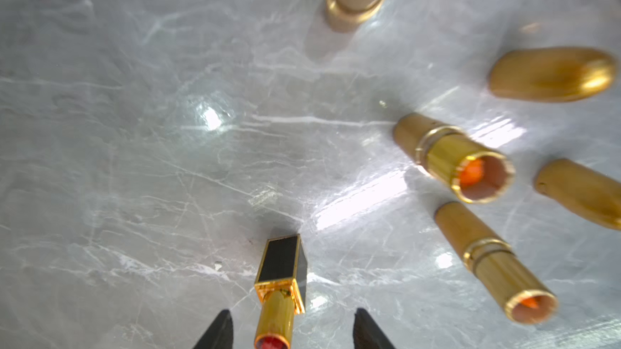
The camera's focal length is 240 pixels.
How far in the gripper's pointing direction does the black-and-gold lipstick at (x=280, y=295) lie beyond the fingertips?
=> Roughly 2.2 cm.
